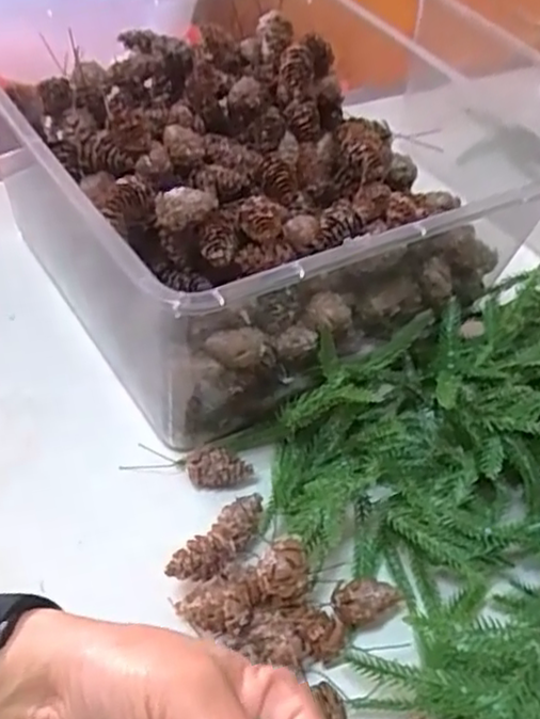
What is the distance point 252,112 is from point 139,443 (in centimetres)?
24.1

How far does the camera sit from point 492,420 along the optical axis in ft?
1.273

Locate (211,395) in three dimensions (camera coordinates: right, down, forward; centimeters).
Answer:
(-3.3, 2.1, 40.8)

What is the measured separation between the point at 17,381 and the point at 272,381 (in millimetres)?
161

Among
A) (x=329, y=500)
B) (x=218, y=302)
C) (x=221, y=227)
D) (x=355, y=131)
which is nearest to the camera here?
(x=218, y=302)

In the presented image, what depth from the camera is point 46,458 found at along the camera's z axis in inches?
16.30

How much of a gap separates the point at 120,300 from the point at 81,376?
7.1 centimetres

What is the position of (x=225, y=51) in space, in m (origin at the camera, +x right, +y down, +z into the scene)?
(-0.032, -0.219, 0.523)

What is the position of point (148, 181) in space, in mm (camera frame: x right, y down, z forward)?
(-72, -105, 431)

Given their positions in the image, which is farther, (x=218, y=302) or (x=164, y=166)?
(x=164, y=166)

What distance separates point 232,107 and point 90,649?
38.2 cm

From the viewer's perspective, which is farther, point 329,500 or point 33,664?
point 329,500

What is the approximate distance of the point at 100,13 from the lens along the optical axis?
870 millimetres

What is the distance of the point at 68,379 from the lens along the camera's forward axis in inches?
17.91

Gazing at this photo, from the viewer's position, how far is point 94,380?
45.6 cm

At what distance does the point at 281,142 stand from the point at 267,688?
0.380 m

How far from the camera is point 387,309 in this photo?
1.438 feet

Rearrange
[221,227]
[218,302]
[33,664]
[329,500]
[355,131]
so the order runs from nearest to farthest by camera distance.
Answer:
[33,664]
[218,302]
[329,500]
[221,227]
[355,131]

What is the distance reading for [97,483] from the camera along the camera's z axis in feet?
1.339

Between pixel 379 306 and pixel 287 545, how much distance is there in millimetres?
162

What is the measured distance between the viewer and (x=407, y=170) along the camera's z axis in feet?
1.670

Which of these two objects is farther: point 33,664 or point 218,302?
point 218,302

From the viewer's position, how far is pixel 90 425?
0.434 meters
